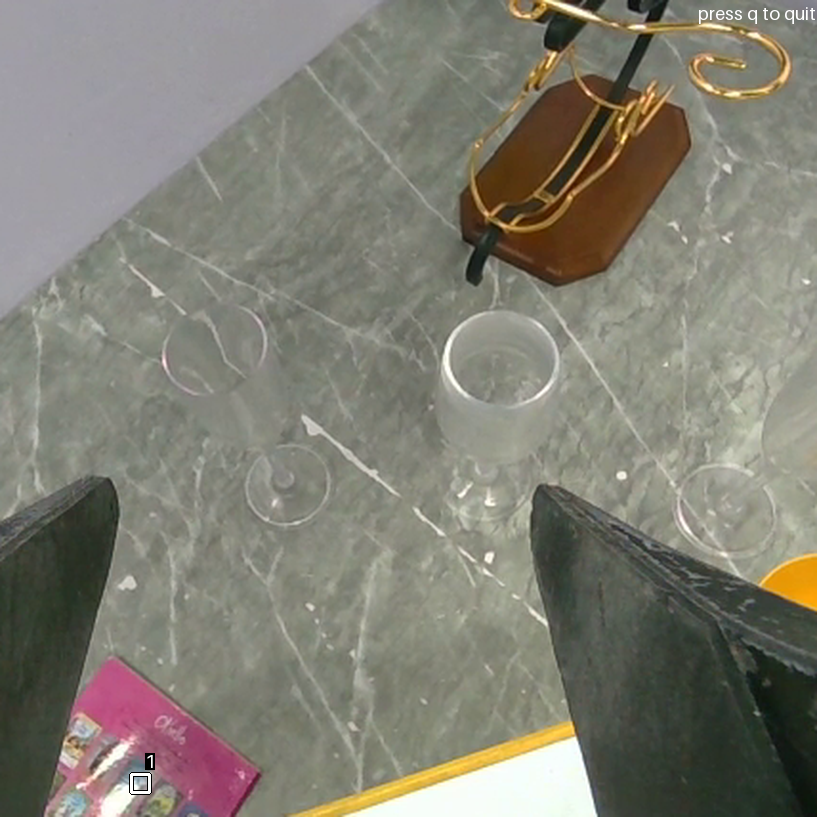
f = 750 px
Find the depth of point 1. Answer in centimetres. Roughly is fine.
48 cm
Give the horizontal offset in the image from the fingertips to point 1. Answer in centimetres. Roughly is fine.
Left 12 cm
